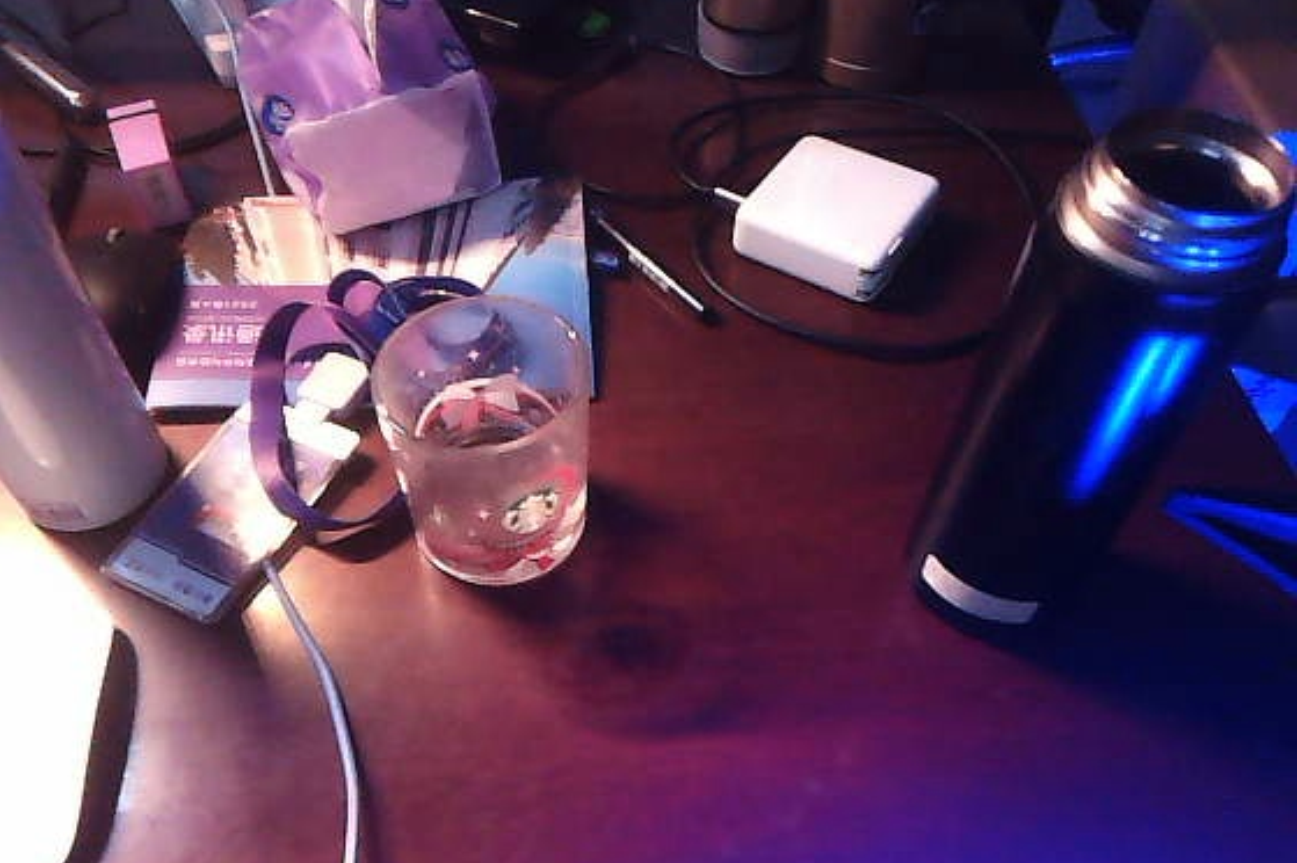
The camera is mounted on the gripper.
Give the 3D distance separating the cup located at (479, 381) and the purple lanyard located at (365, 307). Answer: 14 cm
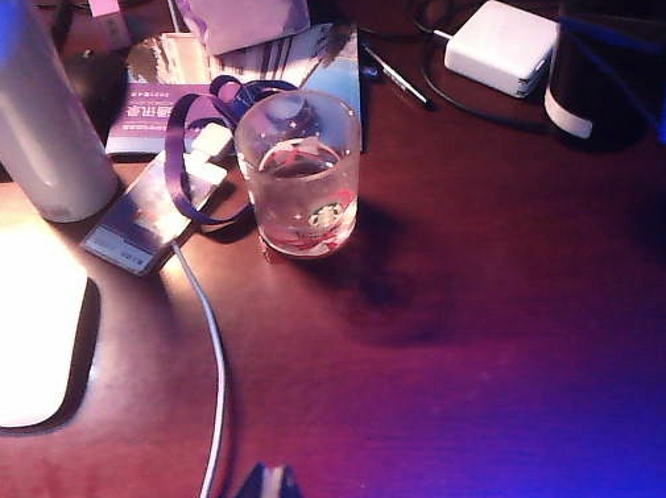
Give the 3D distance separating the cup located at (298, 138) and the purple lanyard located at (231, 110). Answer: 13 cm
